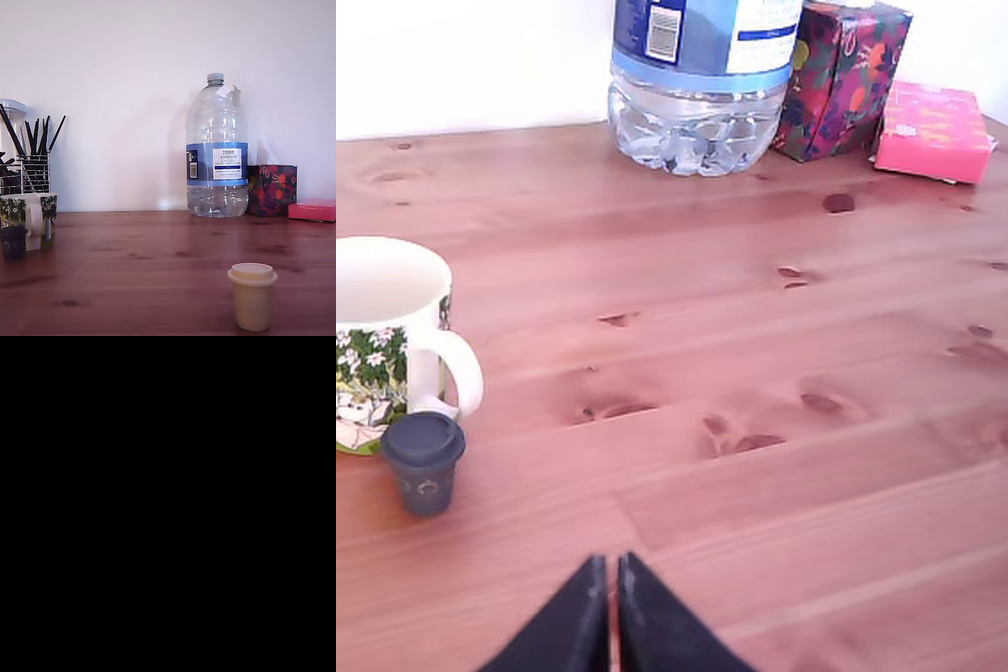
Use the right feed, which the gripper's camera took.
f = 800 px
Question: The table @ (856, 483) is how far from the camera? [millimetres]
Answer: It's roughly 376 millimetres from the lens.

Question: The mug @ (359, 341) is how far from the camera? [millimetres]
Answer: It's roughly 317 millimetres from the lens.

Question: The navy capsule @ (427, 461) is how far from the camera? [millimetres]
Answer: It's roughly 311 millimetres from the lens.

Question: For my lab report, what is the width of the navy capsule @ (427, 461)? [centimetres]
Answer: That'd be about 2.9 centimetres.

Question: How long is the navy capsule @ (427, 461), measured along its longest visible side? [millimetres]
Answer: That's around 42 millimetres.

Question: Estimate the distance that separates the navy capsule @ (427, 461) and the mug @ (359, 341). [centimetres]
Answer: My estimate is 5.5 centimetres.

